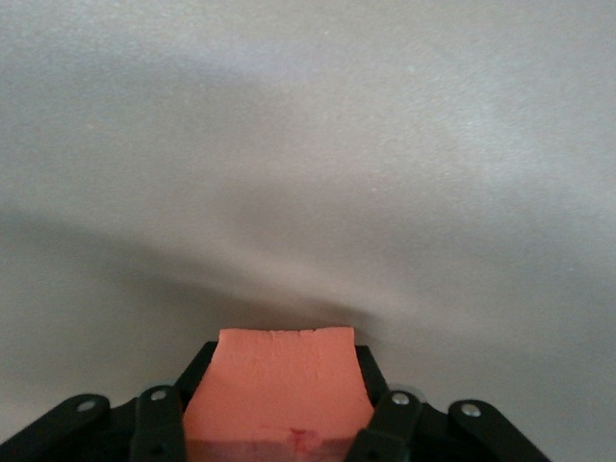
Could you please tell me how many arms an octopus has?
An octopus has eight arms.
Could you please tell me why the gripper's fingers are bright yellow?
The gripper's fingers are actually black, not bright yellow.
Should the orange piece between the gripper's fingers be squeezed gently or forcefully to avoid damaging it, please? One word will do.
Gently
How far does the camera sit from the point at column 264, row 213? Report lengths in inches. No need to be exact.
About 5 in.
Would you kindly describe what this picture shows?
An orange piece with a small red mark sits between the black fingers of a gripper, in front of a plain, pale grey surface with soft shadows.
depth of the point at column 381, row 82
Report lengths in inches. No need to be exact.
About 5 in.
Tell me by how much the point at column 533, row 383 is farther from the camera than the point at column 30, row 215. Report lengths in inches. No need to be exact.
About 1 in.
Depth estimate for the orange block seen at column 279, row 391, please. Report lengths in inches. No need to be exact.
About 5 in.
